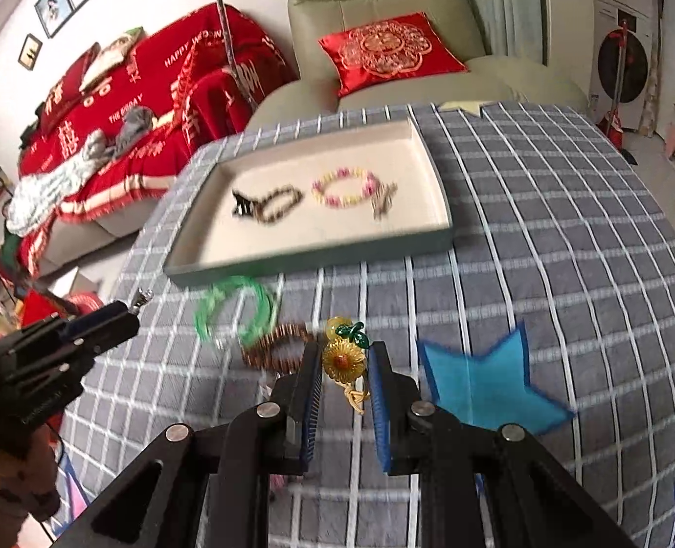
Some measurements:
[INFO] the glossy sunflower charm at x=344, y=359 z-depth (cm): 12.7
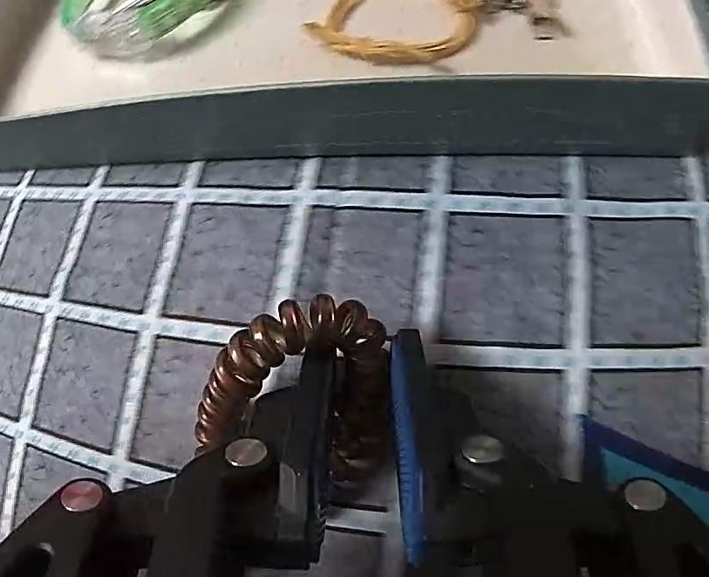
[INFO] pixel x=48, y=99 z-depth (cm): 18.9
